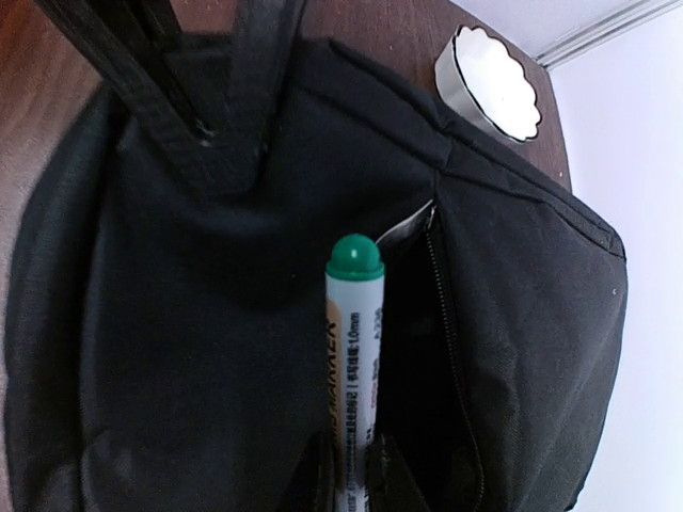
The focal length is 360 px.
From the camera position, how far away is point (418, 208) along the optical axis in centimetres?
12.5

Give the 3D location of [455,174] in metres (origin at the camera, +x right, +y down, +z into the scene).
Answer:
(0.042, -0.031, 0.133)

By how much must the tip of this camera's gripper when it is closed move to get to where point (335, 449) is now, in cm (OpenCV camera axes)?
(-0.4, -0.6, -1.2)

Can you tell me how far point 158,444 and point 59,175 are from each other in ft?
0.279

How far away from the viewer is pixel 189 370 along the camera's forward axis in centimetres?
10.3

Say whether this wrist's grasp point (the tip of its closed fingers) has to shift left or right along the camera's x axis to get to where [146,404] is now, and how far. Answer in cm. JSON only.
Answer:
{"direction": "left", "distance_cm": 6.3}

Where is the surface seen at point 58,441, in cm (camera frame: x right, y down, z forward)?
(-8.4, 5.5, 7.2)

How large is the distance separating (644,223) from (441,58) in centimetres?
34.4

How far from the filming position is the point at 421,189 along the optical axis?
0.124 m

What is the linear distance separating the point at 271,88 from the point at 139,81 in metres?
0.029

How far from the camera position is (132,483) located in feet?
0.284

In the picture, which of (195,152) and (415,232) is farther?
(415,232)

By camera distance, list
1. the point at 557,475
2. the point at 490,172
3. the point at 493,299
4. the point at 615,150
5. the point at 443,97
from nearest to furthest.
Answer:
the point at 493,299, the point at 490,172, the point at 557,475, the point at 443,97, the point at 615,150

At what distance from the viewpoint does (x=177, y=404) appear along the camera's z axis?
0.328 feet

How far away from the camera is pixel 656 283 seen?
344mm

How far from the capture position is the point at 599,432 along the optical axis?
0.736ft

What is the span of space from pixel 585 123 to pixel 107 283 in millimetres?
617

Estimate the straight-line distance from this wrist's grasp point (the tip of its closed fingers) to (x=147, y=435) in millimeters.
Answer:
65

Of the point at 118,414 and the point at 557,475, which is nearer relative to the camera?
the point at 118,414

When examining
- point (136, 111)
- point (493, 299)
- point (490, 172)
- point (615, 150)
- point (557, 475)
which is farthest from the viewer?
point (615, 150)

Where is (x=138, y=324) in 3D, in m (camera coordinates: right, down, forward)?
(-0.060, 0.020, 0.091)

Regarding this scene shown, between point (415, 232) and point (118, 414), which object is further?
point (415, 232)

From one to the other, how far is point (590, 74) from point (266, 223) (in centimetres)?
61.2

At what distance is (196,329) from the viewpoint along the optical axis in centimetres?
10.5

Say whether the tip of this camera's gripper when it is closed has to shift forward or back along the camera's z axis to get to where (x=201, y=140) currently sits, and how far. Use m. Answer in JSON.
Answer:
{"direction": "back", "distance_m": 0.020}

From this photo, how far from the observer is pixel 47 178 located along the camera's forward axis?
6.5 cm

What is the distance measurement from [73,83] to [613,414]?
0.663 meters
